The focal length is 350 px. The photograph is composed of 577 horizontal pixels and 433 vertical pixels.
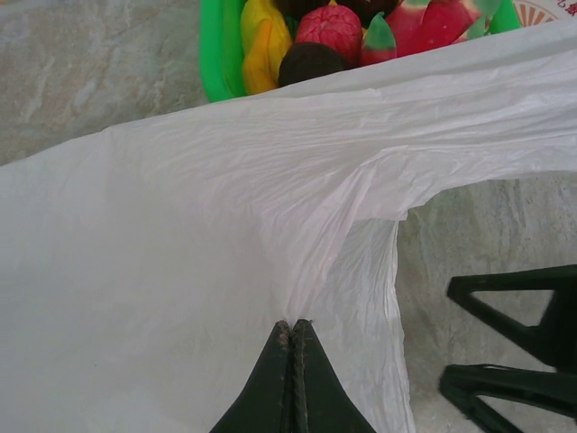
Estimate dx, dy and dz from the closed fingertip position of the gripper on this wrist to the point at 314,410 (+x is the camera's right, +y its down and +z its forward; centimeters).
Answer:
(0.3, -0.3, -4.0)

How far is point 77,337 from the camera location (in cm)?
25.3

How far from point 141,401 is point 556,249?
1.277 ft

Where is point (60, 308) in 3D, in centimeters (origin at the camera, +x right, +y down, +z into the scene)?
(-16.5, 6.5, 25.4)

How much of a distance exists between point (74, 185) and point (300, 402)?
0.793ft

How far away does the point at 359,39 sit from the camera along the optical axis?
306mm

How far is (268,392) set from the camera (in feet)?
0.198

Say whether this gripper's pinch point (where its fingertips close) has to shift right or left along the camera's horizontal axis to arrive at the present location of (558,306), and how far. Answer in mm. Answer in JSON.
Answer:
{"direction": "right", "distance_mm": 162}

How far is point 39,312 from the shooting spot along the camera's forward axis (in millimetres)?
252

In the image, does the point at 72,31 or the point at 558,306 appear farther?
the point at 72,31

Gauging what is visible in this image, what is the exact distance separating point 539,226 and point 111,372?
0.400m

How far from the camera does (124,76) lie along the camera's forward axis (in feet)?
1.163

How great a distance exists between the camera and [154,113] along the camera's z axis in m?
0.344

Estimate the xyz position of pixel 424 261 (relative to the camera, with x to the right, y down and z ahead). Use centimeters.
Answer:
(12.5, 3.9, 32.2)

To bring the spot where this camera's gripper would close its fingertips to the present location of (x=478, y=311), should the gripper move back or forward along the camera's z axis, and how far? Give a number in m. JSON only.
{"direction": "forward", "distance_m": 0.137}

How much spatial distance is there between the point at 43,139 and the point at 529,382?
0.396 metres

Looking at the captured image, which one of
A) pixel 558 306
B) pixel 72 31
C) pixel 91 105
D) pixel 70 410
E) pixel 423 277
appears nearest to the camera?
pixel 558 306

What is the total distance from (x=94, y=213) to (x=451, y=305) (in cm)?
29.7

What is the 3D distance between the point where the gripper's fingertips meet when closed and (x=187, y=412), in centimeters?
19.3

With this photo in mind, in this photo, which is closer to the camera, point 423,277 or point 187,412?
point 187,412

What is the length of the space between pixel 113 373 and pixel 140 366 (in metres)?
0.020

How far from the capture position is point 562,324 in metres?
0.213

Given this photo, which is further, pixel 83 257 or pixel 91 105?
pixel 91 105

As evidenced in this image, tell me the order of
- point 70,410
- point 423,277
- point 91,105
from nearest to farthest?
point 70,410, point 423,277, point 91,105

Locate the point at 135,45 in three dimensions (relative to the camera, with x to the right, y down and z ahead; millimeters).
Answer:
(-160, -182, 368)

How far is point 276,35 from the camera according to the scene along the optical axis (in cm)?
32.1

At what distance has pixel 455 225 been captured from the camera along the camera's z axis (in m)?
0.337
